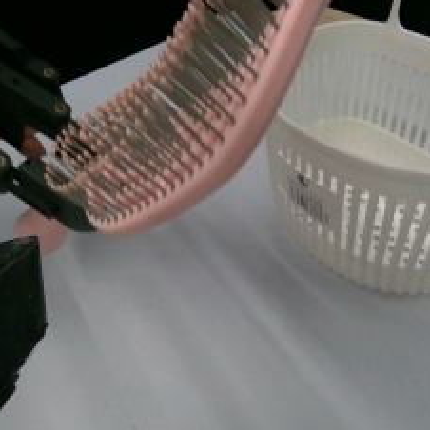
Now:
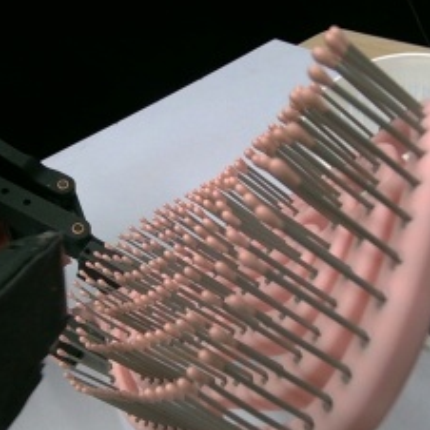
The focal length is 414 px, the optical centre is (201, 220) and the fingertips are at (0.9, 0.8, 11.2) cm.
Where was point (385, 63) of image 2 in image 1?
[335, 29]
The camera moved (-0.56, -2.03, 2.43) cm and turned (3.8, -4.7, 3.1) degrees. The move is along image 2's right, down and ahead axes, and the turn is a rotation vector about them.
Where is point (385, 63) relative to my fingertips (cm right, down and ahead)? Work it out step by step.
Match in image 1: (335, 29)
Lens distortion: small
With the camera's turn undone = (335, 29) rotated by (-3.8, 4.7, -3.1) degrees = (359, 49)
Disparity in x = 359 - 385 = -26 px
Pixels from centre = 359 - 201 = 158 px
Depth = (focal length * move right - pixels from centre * move ahead) / disparity = (414 * (-0.56) - 158 * 2.43) / (-26) = (-231.84 - 383.94) / (-26) = -615.78 / (-26) = 23.7 cm
Right of the camera = (x - centre x) * depth / focal length = (385 - 201) * 23.7 / 414 = 10.5 cm
Down from the camera = (y - centre y) * depth / focal length = (63 - 220) * 23.7 / 414 = -9.0 cm
From the fingertips = (right, down, depth) - fingertips = (10.5, -9.0, 23.7) - (0.9, 0.8, 11.2) = (9.6, -9.8, 12.5) cm
Between the fingers? no
